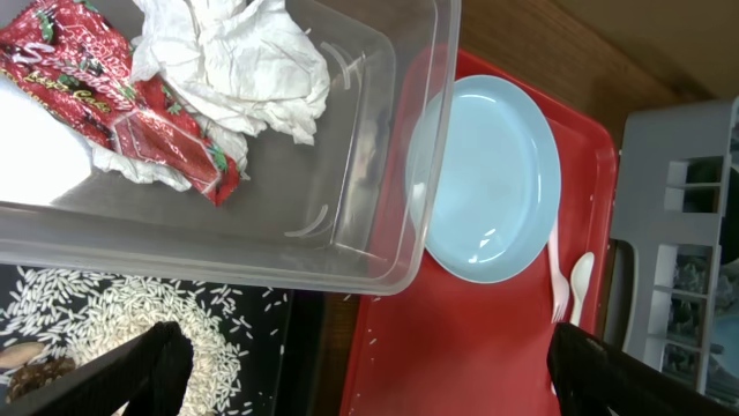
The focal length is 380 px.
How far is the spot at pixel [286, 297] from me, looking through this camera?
~27.1cm

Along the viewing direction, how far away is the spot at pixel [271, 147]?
~26.5cm

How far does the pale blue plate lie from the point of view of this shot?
~35.8cm

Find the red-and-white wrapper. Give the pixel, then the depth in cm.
[116, 104], 19.9cm

